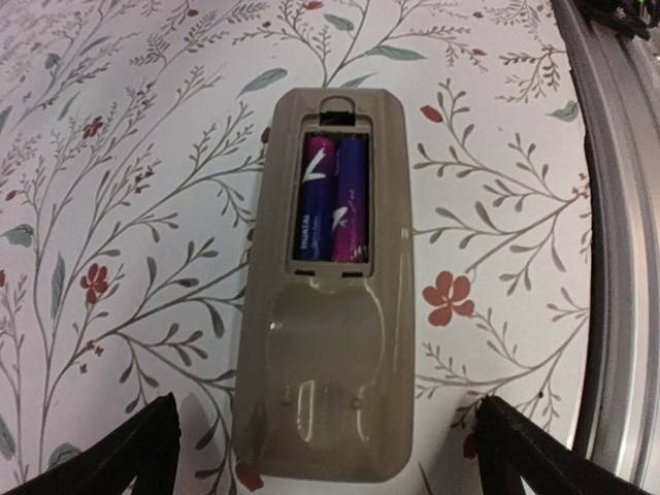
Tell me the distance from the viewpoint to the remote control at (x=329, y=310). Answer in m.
Roughly 0.090 meters

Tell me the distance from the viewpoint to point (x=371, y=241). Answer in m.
Roughly 0.098 meters

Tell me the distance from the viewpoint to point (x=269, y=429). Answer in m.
Roughly 0.080 meters

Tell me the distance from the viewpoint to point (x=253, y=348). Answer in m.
Roughly 0.090 meters

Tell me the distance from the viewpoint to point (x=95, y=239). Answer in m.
Roughly 0.125 meters

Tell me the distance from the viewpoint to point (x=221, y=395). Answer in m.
Roughly 0.101 meters

